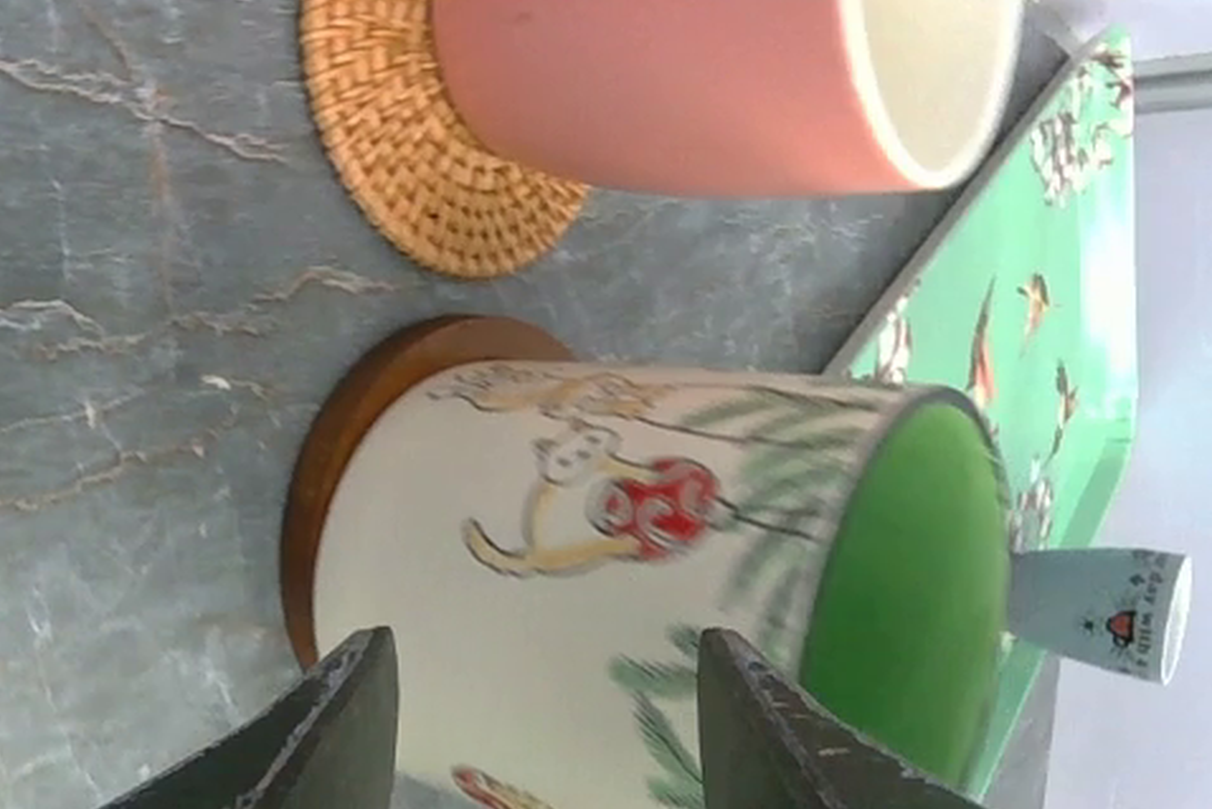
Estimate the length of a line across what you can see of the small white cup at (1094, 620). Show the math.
Real size ≈ 6.2 cm
Edge pixels: (1089, 663), (1105, 547)
Apparent size = √((1105 − 1089)² + (663 − 547)²) = 117 px
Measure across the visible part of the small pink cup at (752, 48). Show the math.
Real size ≈ 12.1 cm
Edge pixels: (437, 48), (1015, 48)
Apparent size = 1015 − 437 = 578 px
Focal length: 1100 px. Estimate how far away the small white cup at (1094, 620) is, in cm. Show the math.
Depth = focal length × real size / apparent size = 1100 × 6.2 / 117 = 58.3 cm
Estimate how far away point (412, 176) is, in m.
0.24
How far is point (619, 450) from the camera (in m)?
0.20
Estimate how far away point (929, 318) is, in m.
0.48
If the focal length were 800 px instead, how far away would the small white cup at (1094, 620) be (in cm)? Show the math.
Depth = focal length × real size / apparent size = 800 × 6.2 / 117 = 42.4 cm
